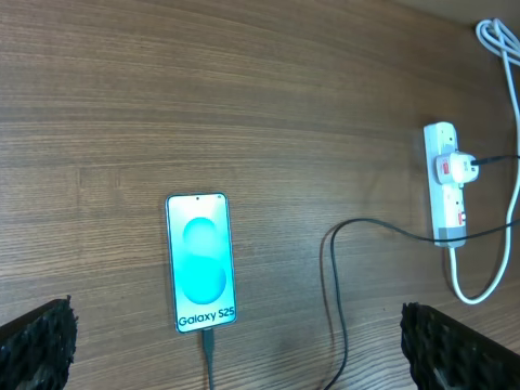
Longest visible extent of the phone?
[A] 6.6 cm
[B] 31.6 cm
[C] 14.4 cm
[C]
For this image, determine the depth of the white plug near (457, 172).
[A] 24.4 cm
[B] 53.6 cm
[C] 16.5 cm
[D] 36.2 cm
[B]
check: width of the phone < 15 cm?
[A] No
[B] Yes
[B]
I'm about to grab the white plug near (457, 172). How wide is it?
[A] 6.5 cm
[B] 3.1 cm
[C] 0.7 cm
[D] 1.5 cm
[A]
